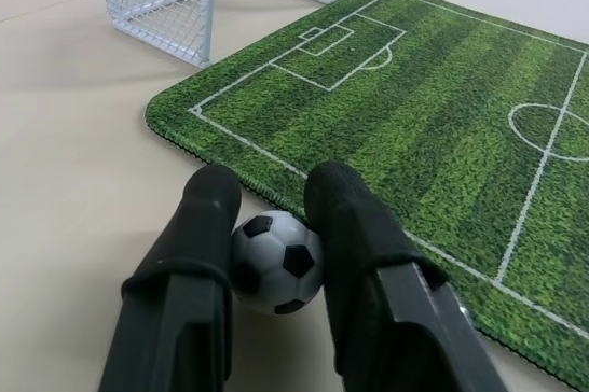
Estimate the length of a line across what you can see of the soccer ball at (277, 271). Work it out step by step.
Real size ≈ 2.1 cm
Opposite edges: (277, 210), (277, 313)
Apparent size = 313 - 210 = 103 px
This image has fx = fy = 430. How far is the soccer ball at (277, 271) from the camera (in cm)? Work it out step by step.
Distance = focal length · real size / apparent size = 430 · 2.1 / 103 = 8.8 cm
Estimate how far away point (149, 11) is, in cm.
20.5
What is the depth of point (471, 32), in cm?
21.5
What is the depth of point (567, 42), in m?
0.21
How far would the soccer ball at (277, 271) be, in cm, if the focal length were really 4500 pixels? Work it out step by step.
Distance = focal length · real size / apparent size = 4500 · 2.1 / 103 = 91.7 cm
